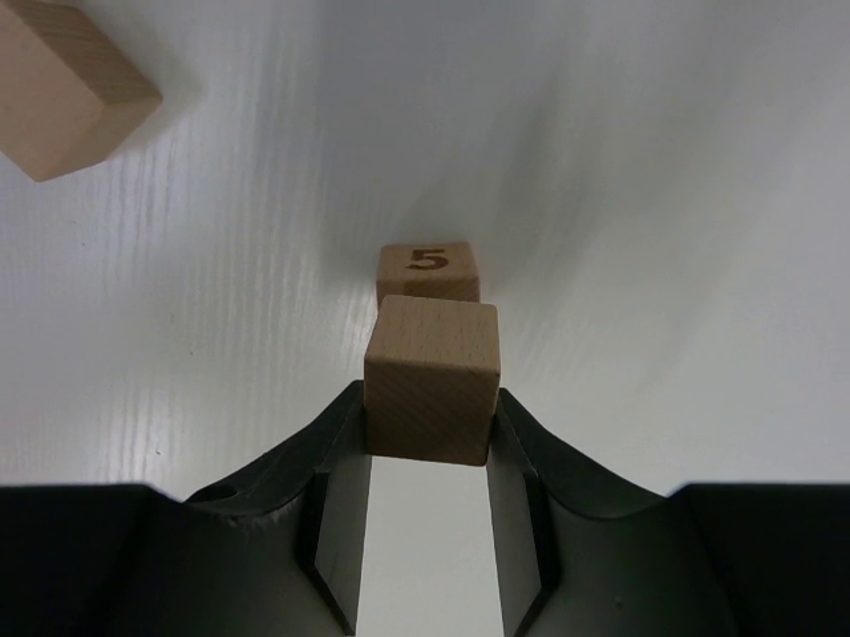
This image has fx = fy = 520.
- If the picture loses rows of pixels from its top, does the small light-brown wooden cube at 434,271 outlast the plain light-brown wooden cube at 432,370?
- No.
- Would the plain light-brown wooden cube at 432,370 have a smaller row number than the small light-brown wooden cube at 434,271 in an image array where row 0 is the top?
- No.
